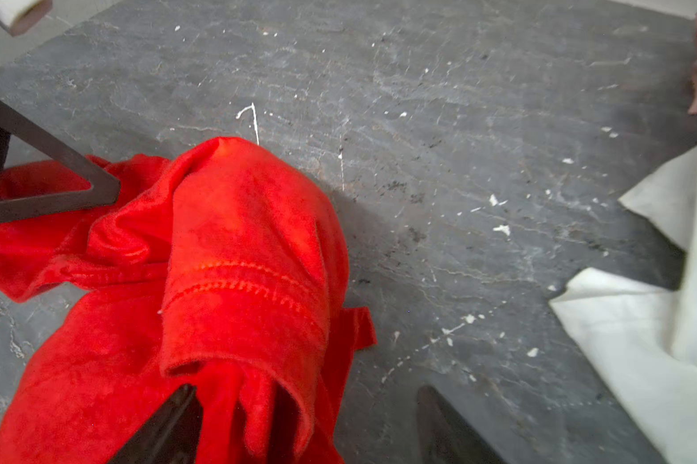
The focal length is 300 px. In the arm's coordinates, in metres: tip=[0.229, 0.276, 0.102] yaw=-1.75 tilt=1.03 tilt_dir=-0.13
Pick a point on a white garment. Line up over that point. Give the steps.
White garment: pixel (651, 331)
Spot straight below the gripper: (319, 410)
Gap right in the picture ≈ 0.189 m
Gap up in the picture ≈ 0.033 m
Picture right, in the arm's axes = (cos(yaw), sin(yaw)) = (cos(-1.75), sin(-1.75)) = (-0.178, -0.984)
Picture up, in the arm's axes = (-sin(yaw), cos(yaw)) = (0.984, -0.178)
Move = gap right × picture right + gap up × picture up = 0.189 × (-0.178, -0.984) + 0.033 × (0.984, -0.178) = (-0.001, -0.192) m
New position = tip + move = (0.229, 0.276) + (-0.001, -0.192) = (0.228, 0.084) m
Length of the move = √((-0.001)² + (-0.192)²) = 0.192 m
Already lined up (within 0.02 m)? 0.192 ≥ 0.02, so no
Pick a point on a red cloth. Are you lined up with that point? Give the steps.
Red cloth: pixel (252, 230)
Spot straight below the gripper: (319, 410)
Gap right in the picture ≈ -0.020 m
Gap up in the picture ≈ 0.054 m
Picture right, in the arm's axes = (cos(yaw), sin(yaw)) = (cos(-1.75), sin(-1.75)) = (-0.178, -0.984)
Picture up, in the arm's axes = (-sin(yaw), cos(yaw)) = (0.984, -0.178)
Move = gap right × picture right + gap up × picture up = -0.020 × (-0.178, -0.984) + 0.054 × (0.984, -0.178) = (0.057, 0.010) m
New position = tip + move = (0.229, 0.276) + (0.057, 0.010) = (0.286, 0.286) m
Length of the move = √(0.057² + 0.010²) = 0.058 m
Lined up (within 0.02 m)? 0.058 ≥ 0.02, so no
